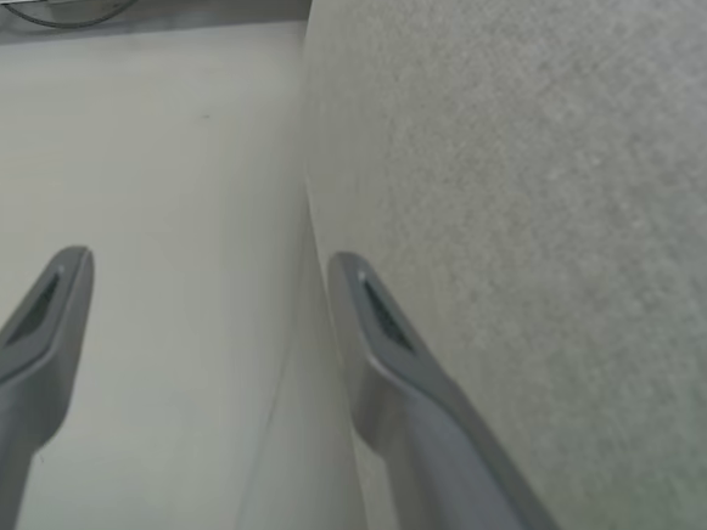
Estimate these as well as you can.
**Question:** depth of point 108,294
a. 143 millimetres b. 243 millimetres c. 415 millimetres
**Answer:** c.

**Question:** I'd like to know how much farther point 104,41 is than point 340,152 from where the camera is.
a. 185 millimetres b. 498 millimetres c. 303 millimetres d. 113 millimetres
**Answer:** c.

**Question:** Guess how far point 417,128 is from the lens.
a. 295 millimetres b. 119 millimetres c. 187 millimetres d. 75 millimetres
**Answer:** c.

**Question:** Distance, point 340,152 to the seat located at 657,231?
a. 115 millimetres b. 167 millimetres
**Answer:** b.

